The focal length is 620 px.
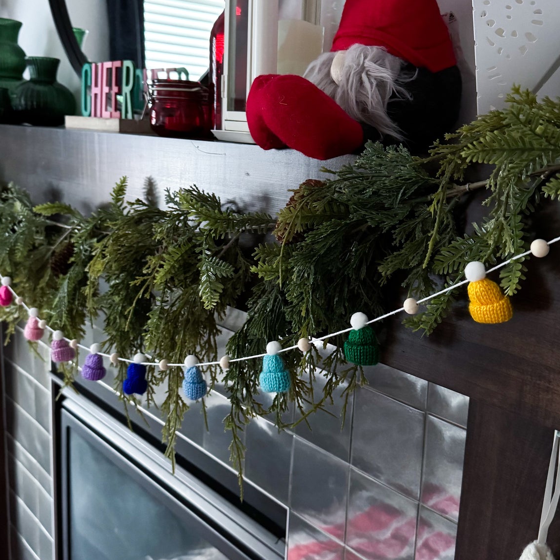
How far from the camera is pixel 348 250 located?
0.52m

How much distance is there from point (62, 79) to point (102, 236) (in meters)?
0.66

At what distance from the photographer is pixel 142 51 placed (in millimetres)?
1307

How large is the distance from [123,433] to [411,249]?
35.7 inches

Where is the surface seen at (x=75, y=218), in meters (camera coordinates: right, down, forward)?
(-0.29, -0.09, 0.90)

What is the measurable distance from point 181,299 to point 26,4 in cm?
111

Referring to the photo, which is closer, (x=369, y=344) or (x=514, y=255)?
(x=514, y=255)

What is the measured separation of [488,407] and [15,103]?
3.42 feet

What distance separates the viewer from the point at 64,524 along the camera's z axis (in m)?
1.55

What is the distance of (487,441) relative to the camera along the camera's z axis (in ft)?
1.92

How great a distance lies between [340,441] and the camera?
0.84 meters

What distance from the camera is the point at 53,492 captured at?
5.08ft

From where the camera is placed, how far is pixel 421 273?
1.55ft

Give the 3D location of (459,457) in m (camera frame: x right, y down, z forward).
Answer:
(0.20, 0.20, 0.70)

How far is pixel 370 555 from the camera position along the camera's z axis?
2.70 ft

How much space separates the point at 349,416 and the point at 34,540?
1270mm

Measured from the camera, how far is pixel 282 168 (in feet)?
2.05

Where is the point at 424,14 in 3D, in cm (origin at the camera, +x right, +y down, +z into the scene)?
(13, -24, 54)

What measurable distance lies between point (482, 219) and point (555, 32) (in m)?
0.15

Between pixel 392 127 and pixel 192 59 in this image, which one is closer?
pixel 392 127

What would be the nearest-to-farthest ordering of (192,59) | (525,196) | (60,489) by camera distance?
1. (525,196)
2. (192,59)
3. (60,489)

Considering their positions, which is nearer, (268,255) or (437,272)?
(437,272)

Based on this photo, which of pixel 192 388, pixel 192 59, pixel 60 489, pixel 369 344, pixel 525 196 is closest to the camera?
pixel 525 196
